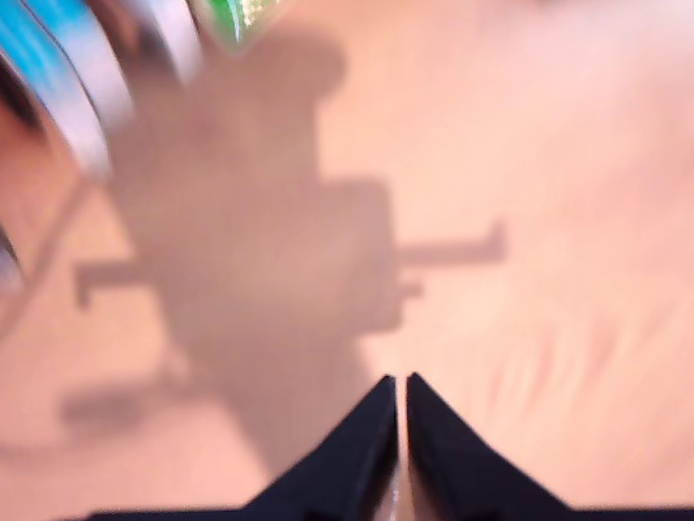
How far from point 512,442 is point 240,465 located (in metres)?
0.125

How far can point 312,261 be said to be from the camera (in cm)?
28.1

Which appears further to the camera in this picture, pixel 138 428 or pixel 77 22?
pixel 138 428

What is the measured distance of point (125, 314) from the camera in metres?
0.278

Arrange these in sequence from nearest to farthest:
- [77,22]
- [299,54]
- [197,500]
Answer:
[77,22] < [197,500] < [299,54]

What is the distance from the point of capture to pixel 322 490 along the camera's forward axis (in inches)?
3.29

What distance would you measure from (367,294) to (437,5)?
0.482ft

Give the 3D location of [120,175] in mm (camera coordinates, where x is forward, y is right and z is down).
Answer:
(285, -105, -40)

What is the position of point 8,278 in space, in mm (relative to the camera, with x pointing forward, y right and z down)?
(274, -149, 8)

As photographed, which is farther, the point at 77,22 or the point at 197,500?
the point at 197,500

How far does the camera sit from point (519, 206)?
283 mm

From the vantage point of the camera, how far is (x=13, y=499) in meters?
0.269

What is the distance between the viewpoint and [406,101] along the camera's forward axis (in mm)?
288

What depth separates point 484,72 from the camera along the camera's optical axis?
28.9cm

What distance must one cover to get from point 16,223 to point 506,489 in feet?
0.884

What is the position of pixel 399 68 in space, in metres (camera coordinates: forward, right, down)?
(0.290, 0.026, -0.094)

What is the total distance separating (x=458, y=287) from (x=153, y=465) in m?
0.161

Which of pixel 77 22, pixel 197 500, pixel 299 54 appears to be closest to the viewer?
pixel 77 22

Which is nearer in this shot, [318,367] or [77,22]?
[77,22]

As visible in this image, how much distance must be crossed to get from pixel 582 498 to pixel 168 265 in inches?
8.70

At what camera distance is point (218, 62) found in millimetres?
290

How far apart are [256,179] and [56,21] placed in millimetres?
99

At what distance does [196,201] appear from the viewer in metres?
0.284
